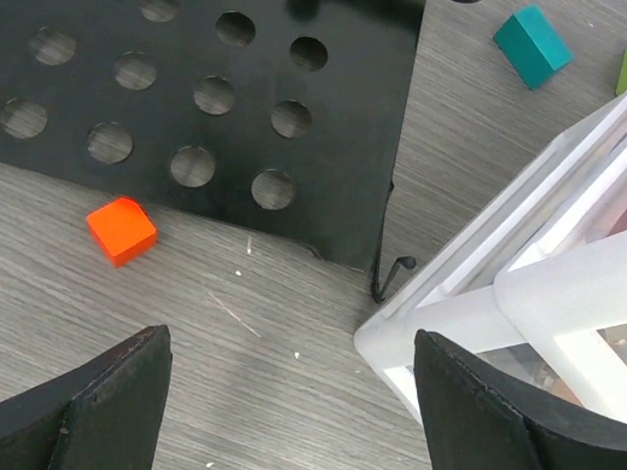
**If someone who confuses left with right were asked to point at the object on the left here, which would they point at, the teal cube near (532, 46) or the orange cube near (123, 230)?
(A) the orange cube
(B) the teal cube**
(B)

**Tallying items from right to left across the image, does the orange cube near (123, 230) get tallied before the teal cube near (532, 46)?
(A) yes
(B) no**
(B)

